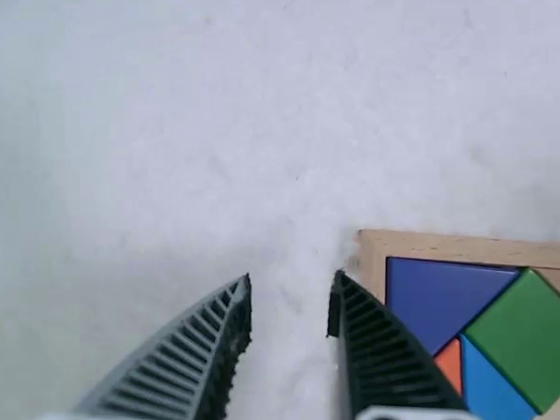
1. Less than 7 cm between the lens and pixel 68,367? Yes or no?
No.
